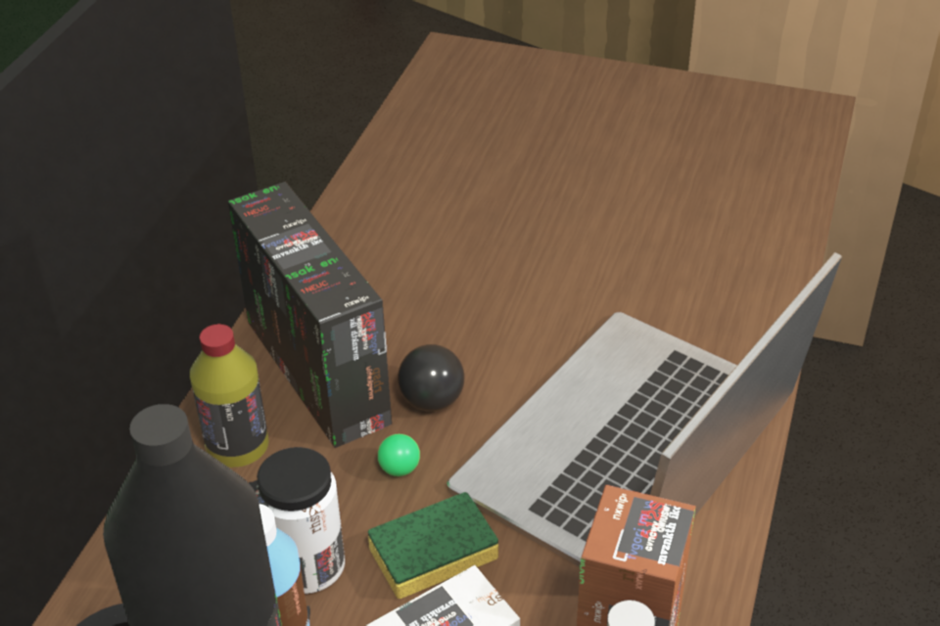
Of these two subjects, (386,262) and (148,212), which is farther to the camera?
(148,212)

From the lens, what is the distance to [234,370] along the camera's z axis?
123.3cm

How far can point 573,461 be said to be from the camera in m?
1.28

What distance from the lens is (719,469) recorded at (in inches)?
48.38

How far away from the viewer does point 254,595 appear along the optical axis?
77.4 cm

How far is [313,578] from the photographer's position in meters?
1.17

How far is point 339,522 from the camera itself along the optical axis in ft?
3.82

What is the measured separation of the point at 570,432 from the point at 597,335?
0.473 feet

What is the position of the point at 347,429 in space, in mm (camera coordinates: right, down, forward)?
(-119, 113, 1307)

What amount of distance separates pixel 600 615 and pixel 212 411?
0.45 meters

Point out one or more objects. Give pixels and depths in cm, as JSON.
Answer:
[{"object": "jar", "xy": [305, 511], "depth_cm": 111.5}, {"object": "bottle", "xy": [228, 399], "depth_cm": 123.8}]

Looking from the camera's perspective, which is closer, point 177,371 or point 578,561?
point 578,561

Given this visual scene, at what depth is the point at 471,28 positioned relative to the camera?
3.77 m

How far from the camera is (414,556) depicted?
1.18 meters

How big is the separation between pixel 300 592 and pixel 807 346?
59.1cm

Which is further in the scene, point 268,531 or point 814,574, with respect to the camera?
point 814,574

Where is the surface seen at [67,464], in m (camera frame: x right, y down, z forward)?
(-0.538, 0.202, 1.804)

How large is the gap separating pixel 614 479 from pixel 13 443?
0.81 metres
